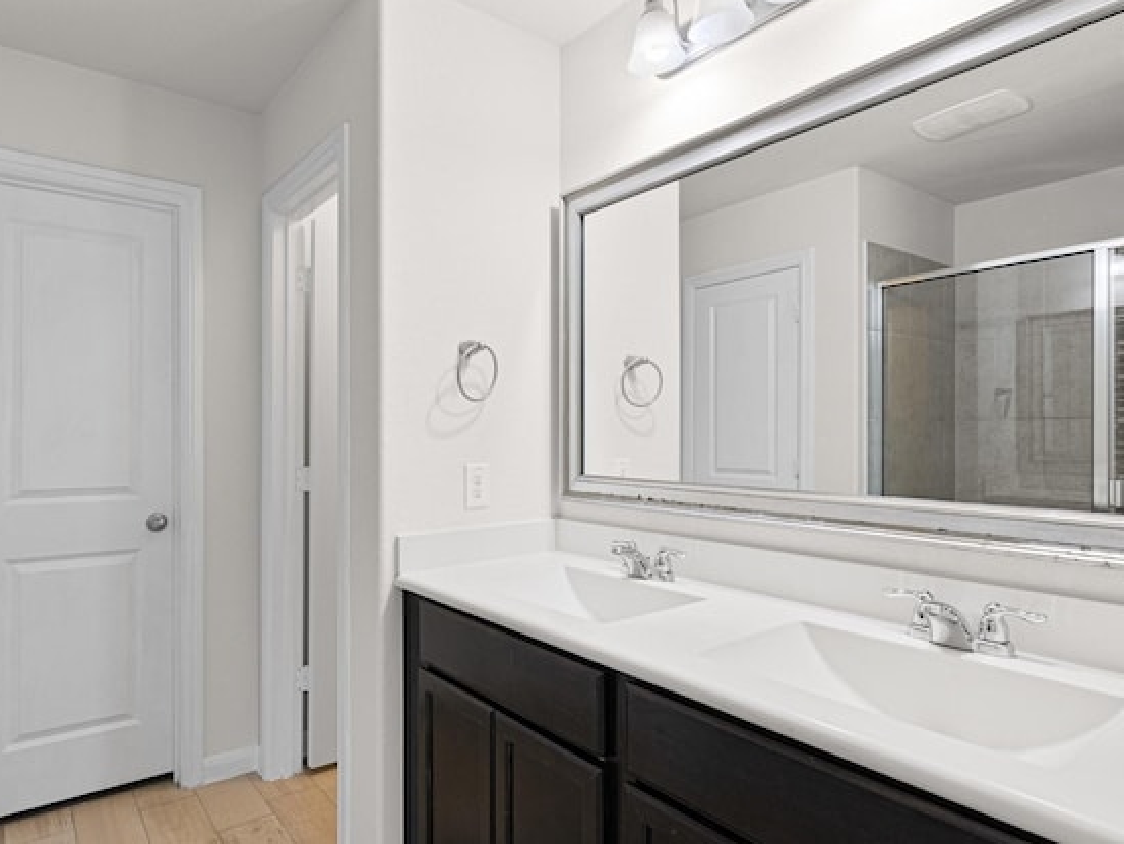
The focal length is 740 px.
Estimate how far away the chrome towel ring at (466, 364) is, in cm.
192.6
